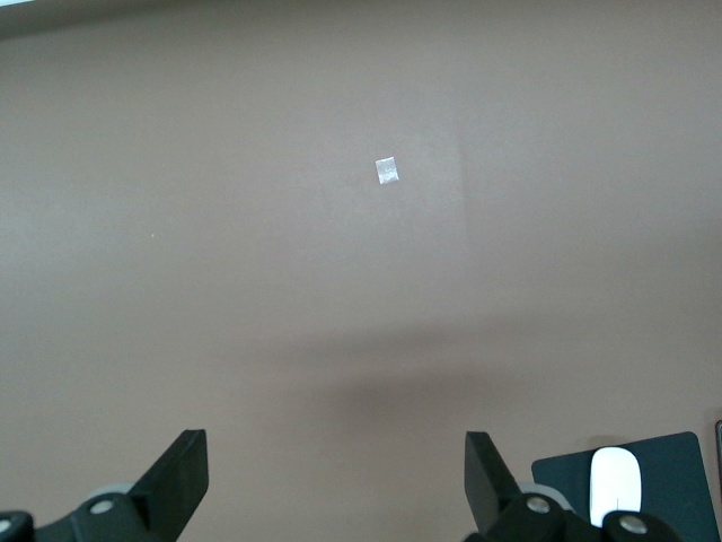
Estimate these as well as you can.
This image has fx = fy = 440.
Operator: the depth at the spot at pixel (672, 131)? I need it in centimeters. Reply in plain English.
Robot: Its depth is about 51.3 cm.
Operator: please estimate depth for the mouse located at (616, 479)
I need it in centimeters. Reply in plain English.
Robot: The camera is 53.5 cm from the mouse located at (616, 479).
Operator: At what distance from the camera does the spot at pixel (230, 71) appear? I need it in centimeters. Reply in plain English.
Robot: That's 55.9 cm.
